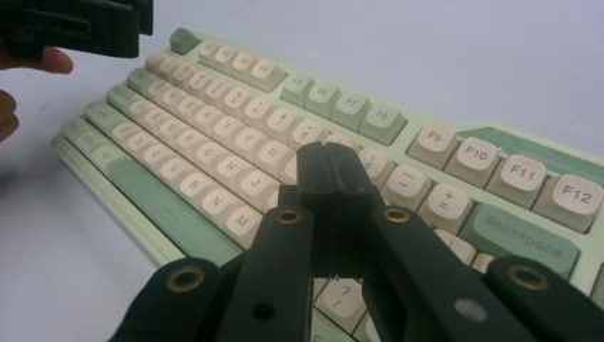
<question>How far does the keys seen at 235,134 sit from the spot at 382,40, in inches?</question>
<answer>6 in</answer>
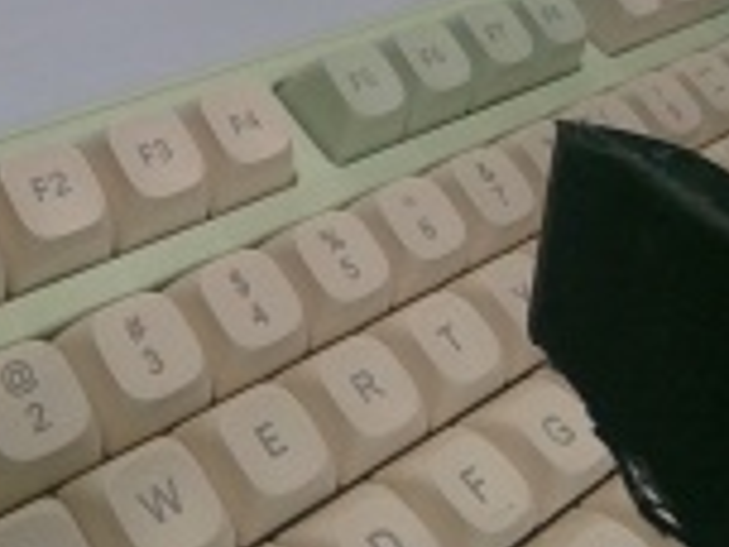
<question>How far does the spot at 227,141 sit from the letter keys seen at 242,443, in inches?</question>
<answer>2 in</answer>
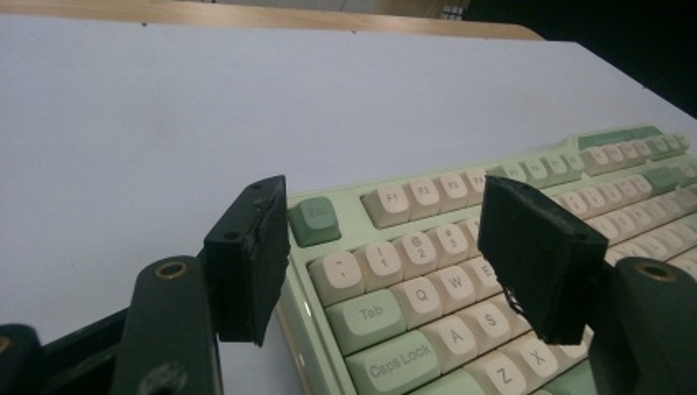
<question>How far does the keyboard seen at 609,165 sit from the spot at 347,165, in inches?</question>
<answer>7 in</answer>
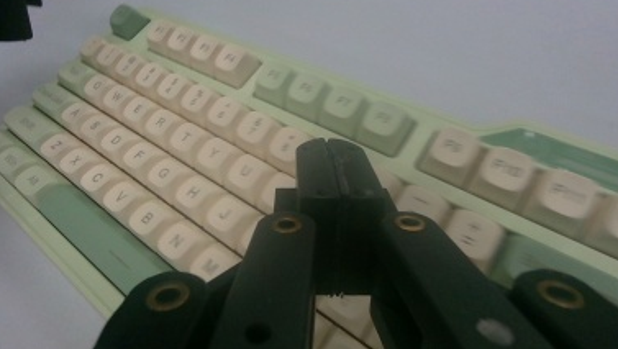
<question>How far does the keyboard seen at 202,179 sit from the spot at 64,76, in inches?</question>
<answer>5 in</answer>
